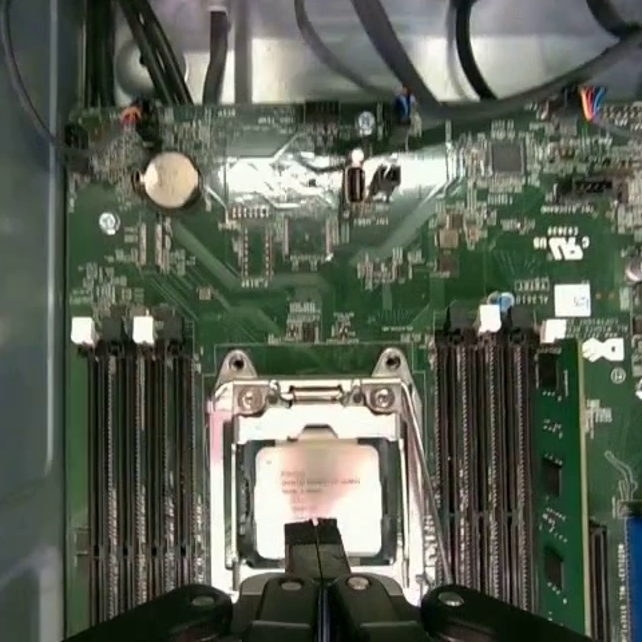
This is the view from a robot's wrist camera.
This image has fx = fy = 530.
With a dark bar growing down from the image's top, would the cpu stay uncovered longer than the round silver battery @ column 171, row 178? Yes.
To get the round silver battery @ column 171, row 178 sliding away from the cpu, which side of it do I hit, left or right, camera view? Right.
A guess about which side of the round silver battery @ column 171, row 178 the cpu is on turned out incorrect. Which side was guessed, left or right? Left.
